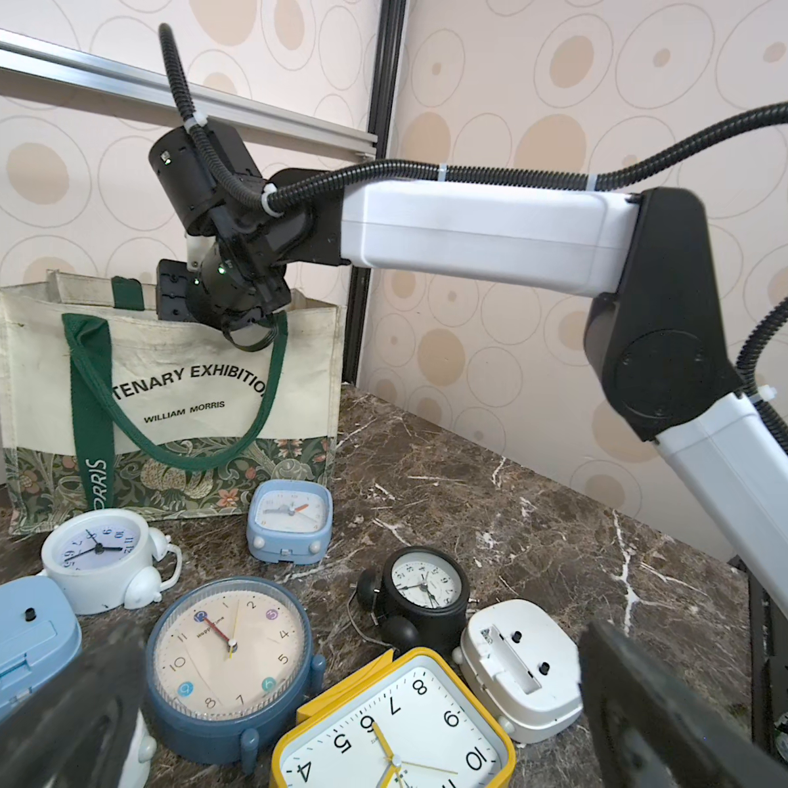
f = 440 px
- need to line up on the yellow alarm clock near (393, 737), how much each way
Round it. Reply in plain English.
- The sideways and vertical offset from the gripper's axis to the yellow alarm clock near (393, 737) is 2 centimetres right and 25 centimetres down.
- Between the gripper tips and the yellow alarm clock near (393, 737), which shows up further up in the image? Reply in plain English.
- The gripper tips are further up in the image.
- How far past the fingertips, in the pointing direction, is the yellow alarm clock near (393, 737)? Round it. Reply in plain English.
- The forward distance from the fingertips along the gripper's pointing direction to the yellow alarm clock near (393, 737) is 11 centimetres.
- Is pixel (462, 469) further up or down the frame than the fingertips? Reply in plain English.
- Pixel (462, 469) is further up in the frame.
